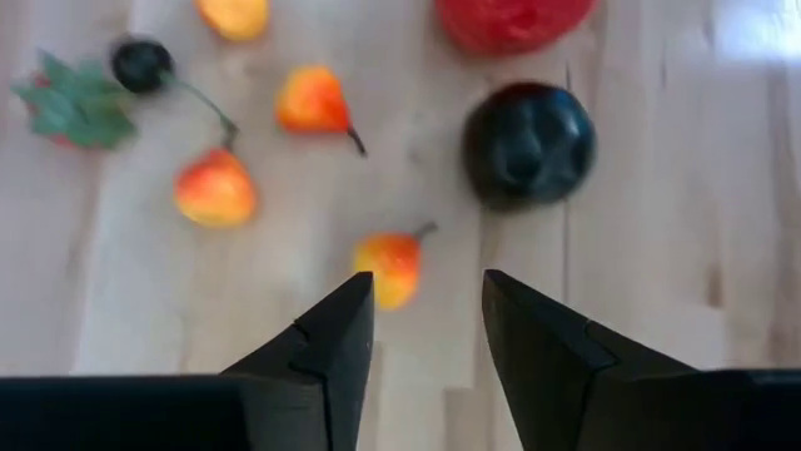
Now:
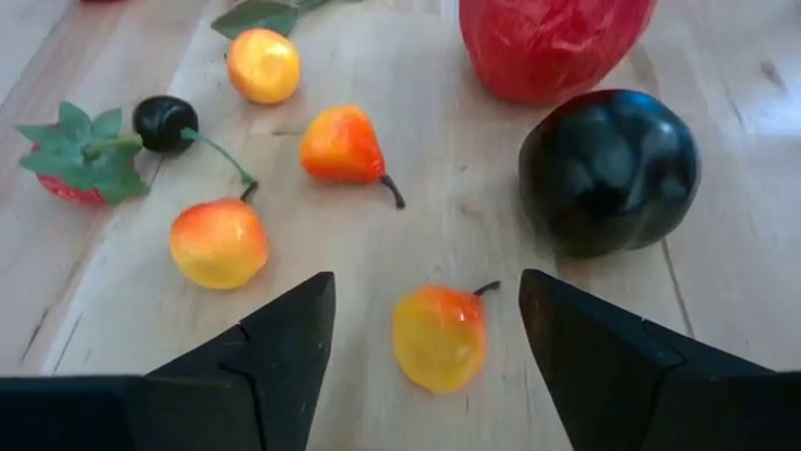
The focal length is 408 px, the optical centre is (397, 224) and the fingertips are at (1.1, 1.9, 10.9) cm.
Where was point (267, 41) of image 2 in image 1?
out of view
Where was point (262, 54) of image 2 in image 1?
out of view
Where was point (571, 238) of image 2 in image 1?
[492, 201]
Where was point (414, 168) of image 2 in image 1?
[377, 114]
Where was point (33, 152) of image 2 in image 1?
[31, 113]
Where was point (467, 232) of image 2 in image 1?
[414, 177]
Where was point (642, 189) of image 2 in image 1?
[547, 174]
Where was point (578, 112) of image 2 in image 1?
[513, 101]
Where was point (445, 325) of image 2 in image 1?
[391, 263]
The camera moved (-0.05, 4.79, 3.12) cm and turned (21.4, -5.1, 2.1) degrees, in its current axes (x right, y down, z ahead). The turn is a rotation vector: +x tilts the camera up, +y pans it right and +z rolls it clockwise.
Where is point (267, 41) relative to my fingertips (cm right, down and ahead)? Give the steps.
In image 1: out of view, so can't triangulate
Estimated depth ≈ 17.4 cm
Right of the camera = (x - centre x) · depth / focal length = (267 - 397) · 17.4 / 408 = -5.5 cm
Down from the camera = (y - centre y) · depth / focal length = (41 - 224) · 17.4 / 408 = -7.8 cm
Offset = (right, down, depth) - fingertips = (-5.5, -7.8, 17.4) - (1.1, 1.9, 10.9) = (-6.6, -9.7, 6.5) cm
Would closing now pinch that exact spot? no
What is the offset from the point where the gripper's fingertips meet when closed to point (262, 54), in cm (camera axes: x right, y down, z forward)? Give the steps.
In image 1: out of view, so can't triangulate
Estimated depth ≈ 17.2 cm
Right of the camera = (x - centre x) · depth / focal length = (262 - 397) · 17.2 / 408 = -5.7 cm
Down from the camera = (y - centre y) · depth / focal length = (54 - 224) · 17.2 / 408 = -7.2 cm
Offset = (right, down, depth) - fingertips = (-5.7, -7.2, 17.2) - (1.1, 1.9, 10.9) = (-6.8, -9.1, 6.3) cm
Would closing now pinch that exact spot? no
